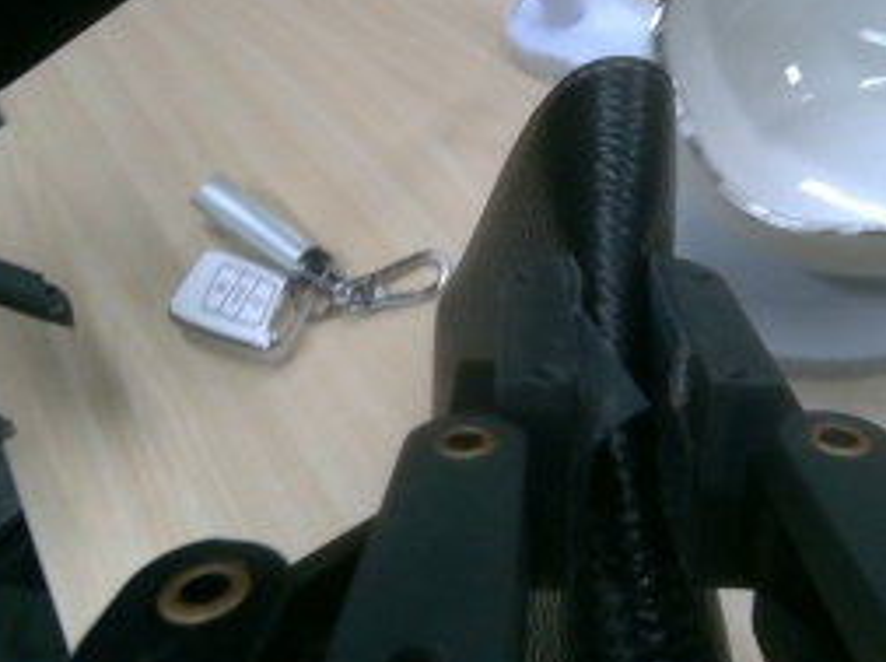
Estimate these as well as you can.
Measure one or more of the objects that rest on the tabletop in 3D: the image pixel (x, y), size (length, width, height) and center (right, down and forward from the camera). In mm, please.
silver car key: [236, 302]; [59, 38, 18]; [-83, -9, 342] mm

